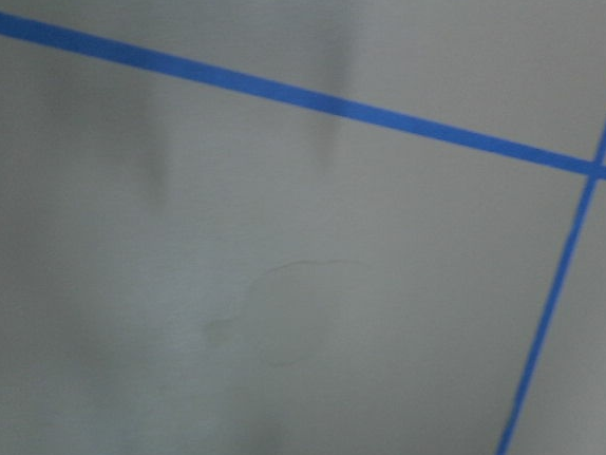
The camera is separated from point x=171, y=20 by 9.7 in.
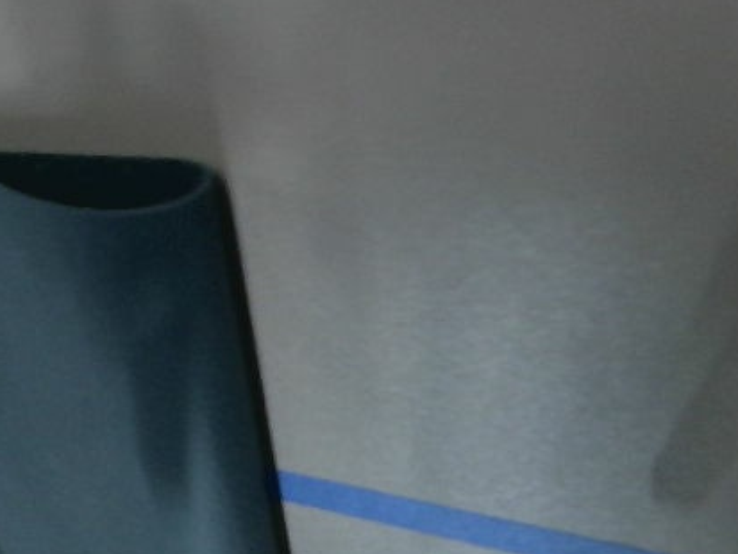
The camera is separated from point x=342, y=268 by 6.4 in.
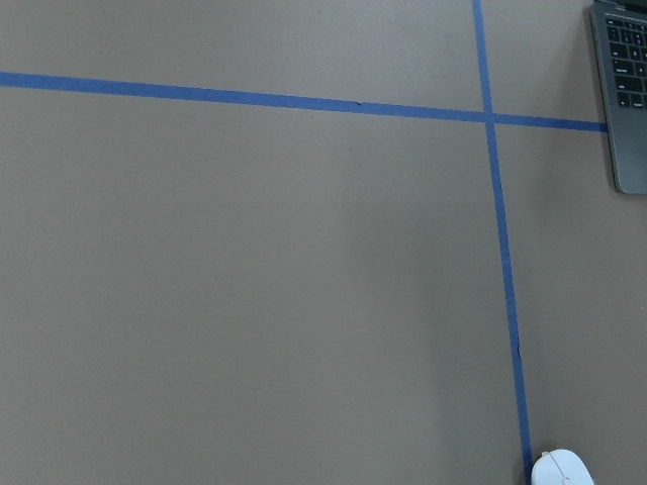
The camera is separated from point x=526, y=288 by 17.0 in.
